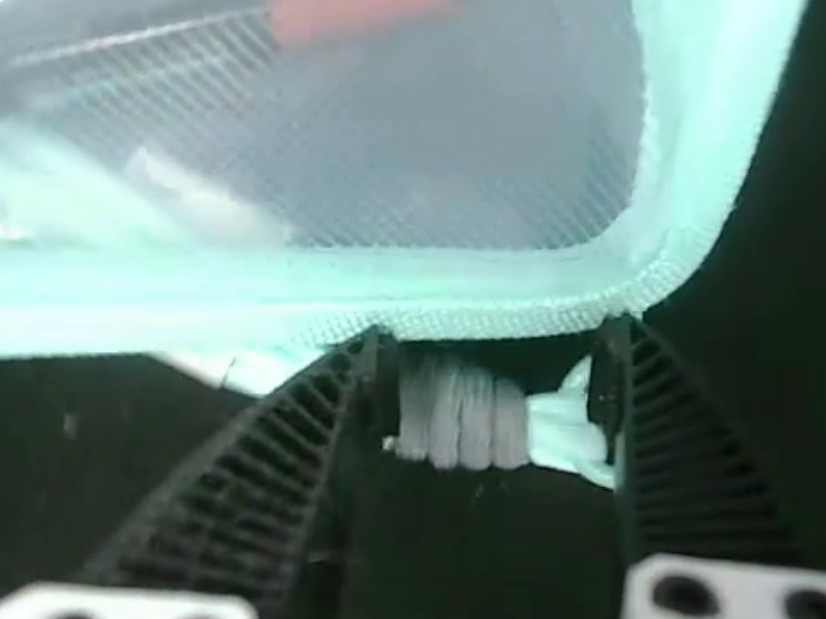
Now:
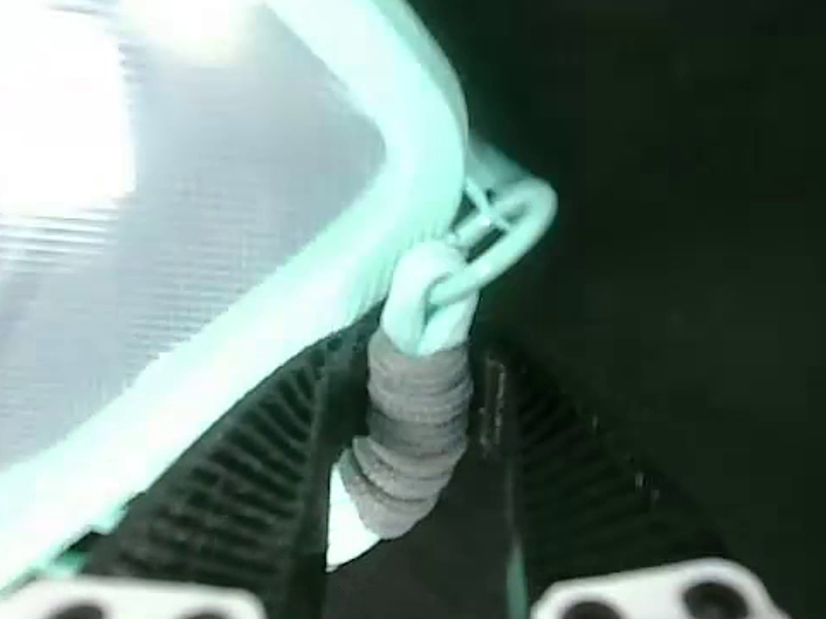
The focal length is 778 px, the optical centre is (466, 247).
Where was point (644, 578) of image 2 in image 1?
on the gripper
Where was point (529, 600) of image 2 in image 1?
on the gripper
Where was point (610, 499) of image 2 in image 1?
on the gripper
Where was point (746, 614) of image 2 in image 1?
on the gripper
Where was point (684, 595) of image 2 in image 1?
on the gripper
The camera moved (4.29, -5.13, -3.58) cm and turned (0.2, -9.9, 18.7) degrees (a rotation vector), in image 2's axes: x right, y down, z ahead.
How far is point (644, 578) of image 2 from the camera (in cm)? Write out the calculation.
In image 1: it moves with the camera, so can't triangulate
Depth ≈ 8.1 cm
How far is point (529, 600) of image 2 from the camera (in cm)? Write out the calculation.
In image 1: it moves with the camera, so can't triangulate
Depth ≈ 8.1 cm
